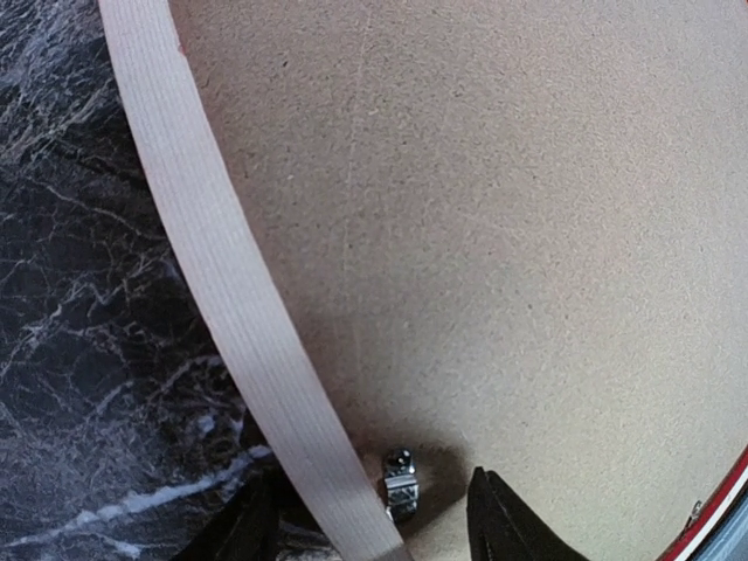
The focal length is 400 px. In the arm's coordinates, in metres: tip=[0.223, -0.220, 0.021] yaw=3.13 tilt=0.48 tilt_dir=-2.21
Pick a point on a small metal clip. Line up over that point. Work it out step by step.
Small metal clip: pixel (401, 482)
Where the gripper would land: (373, 494)
Error right in the picture ≈ 0.007 m
Error up in the picture ≈ 0.003 m
Picture right, in the arm's axes = (cos(yaw), sin(yaw)) = (cos(3.13), sin(3.13)) = (-1.000, 0.012)
Picture up, in the arm's axes = (-sin(yaw), cos(yaw)) = (-0.012, -1.000)
Move = error right · picture right + error up · picture up = 0.007 · (-1.000, 0.012) + 0.003 · (-0.012, -1.000) = (-0.007, -0.003) m
Goal = tip + move = (0.223, -0.220) + (-0.007, -0.003) = (0.216, -0.223) m
Length of the move = √((-0.007)² + (-0.003)²) = 0.008 m
Already lined up (within 0.02 m)? 0.008 < 0.02, so yes
